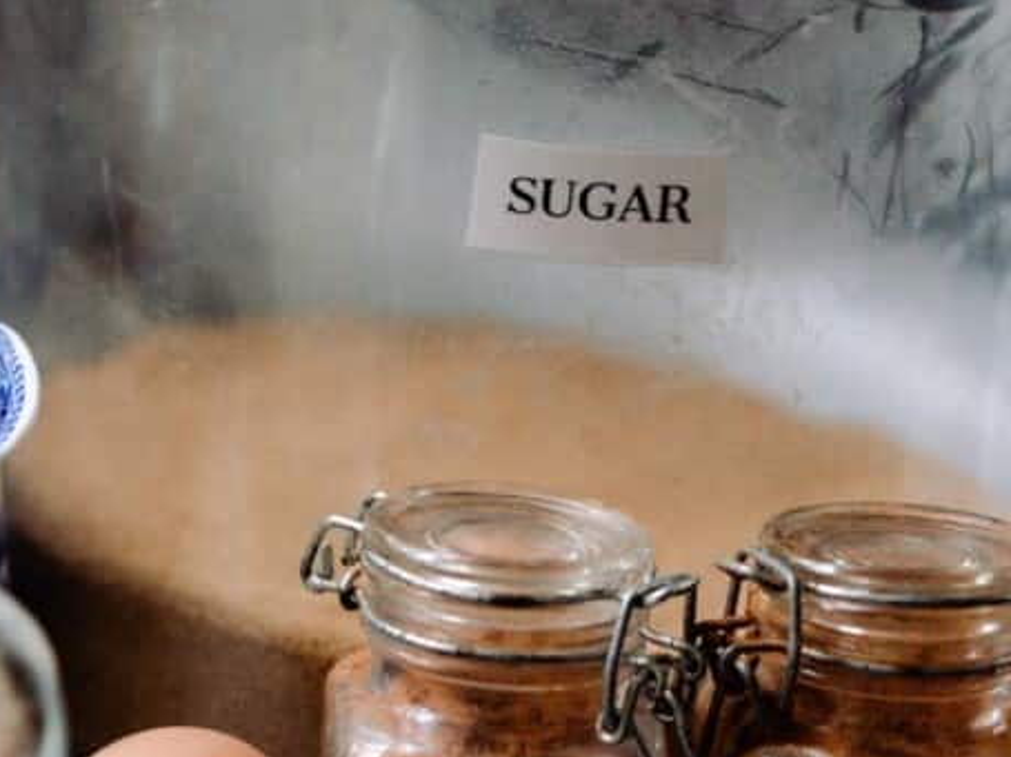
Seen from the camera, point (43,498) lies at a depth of 879 mm.
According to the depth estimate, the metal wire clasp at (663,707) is 787 mm from the camera.
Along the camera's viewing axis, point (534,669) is 768 mm out.
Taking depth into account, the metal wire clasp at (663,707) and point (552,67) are 108 mm apart.
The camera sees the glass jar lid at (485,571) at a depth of 767 mm.
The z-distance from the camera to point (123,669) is 855 mm.
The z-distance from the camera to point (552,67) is 815 mm.
